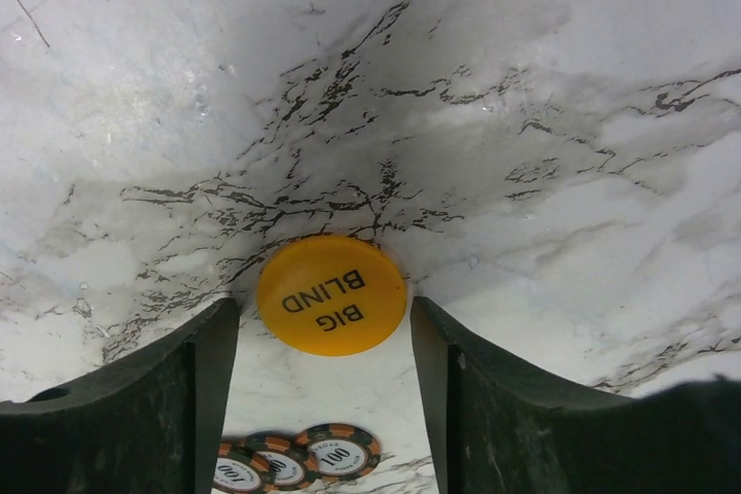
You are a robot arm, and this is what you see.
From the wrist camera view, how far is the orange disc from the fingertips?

It measures 0.4 inches.

